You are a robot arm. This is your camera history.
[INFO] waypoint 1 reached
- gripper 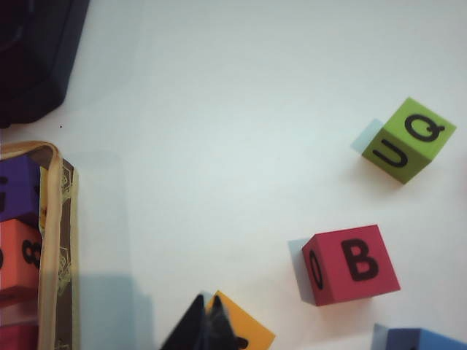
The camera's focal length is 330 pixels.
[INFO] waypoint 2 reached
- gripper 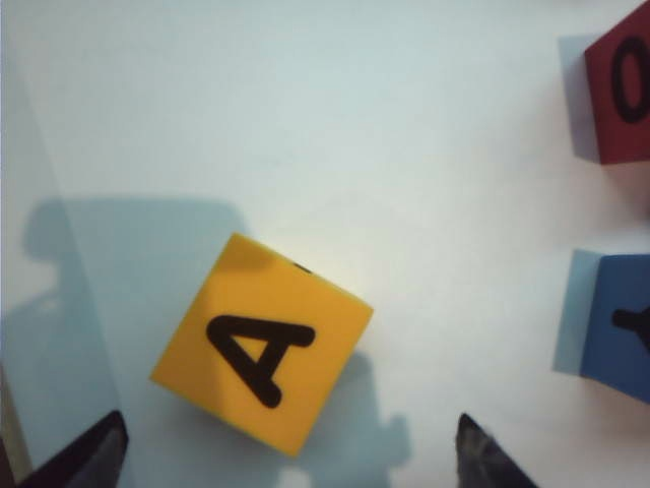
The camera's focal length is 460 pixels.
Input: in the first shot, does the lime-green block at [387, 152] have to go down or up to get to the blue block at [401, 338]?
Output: Down.
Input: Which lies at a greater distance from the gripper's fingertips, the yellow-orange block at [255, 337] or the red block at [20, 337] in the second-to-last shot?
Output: The red block.
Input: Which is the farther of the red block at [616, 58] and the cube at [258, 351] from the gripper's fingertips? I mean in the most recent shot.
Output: The red block.
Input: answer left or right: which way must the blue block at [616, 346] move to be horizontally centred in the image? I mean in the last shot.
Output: Left.
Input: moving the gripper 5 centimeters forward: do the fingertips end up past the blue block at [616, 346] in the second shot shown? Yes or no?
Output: No.
